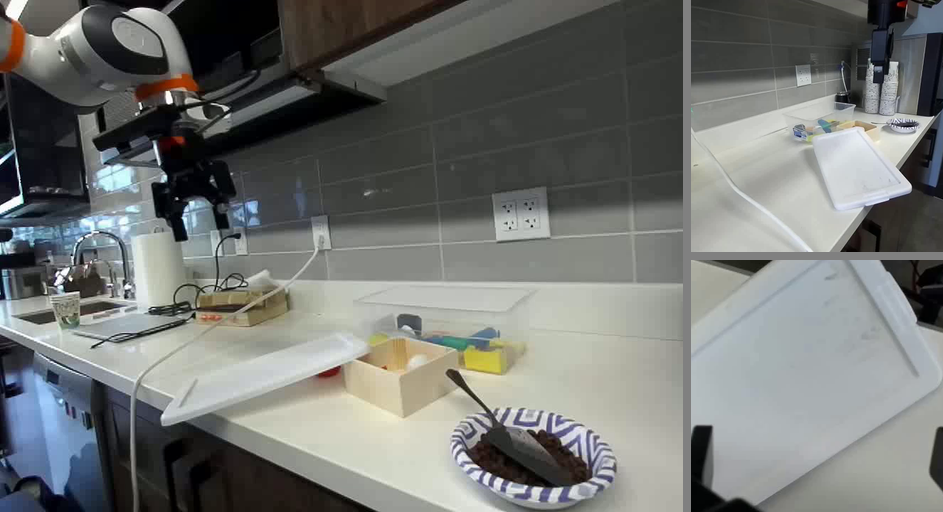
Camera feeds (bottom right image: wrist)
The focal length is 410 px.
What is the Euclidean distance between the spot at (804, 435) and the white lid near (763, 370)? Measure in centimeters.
Close to 8.5 cm.
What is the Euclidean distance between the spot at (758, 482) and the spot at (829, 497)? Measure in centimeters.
Close to 10.5 cm.
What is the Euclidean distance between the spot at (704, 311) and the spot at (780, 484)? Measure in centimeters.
Close to 20.5 cm.
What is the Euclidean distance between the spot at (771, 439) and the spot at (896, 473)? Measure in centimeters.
Close to 16.0 cm.
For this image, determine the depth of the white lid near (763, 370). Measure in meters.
The camera is 0.409 m from the white lid near (763, 370).
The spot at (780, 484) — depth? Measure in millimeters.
Maybe 450 mm.
